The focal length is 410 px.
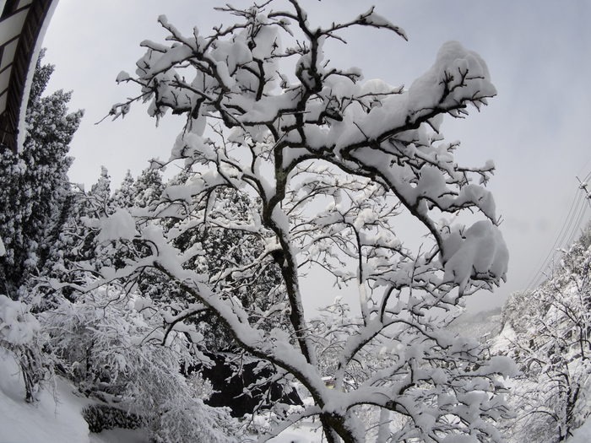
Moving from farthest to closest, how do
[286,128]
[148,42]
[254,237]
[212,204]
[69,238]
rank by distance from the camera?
[69,238] > [254,237] > [212,204] > [286,128] > [148,42]

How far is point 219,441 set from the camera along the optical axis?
10.1 metres

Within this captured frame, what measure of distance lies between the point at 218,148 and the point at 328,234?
2337 mm

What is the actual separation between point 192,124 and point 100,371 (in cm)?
845

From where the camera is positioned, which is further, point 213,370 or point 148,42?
point 213,370

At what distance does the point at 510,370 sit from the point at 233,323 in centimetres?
301

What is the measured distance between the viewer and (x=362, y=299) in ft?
20.8

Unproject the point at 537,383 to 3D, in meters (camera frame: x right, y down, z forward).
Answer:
(7.09, 4.75, 12.04)

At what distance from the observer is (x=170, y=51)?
3.43 metres

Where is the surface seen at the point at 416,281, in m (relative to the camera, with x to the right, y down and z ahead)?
(1.39, 0.69, 4.70)

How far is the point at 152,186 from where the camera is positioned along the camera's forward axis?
2412 cm

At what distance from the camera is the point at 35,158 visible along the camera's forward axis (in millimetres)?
16641

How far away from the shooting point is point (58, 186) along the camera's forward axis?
17.7m

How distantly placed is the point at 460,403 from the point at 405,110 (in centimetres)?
349

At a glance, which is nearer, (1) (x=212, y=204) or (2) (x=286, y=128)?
(2) (x=286, y=128)

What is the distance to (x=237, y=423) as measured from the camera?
10781 millimetres

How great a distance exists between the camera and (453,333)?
4.64 metres

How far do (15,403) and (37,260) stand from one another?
41.1ft

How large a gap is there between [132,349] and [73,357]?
1685 millimetres

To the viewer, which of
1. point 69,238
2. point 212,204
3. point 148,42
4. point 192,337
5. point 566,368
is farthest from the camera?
point 69,238

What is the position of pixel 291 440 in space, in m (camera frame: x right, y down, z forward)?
(-0.16, 9.28, 17.36)

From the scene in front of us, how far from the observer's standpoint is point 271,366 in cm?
698

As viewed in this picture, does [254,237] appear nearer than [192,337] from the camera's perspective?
No
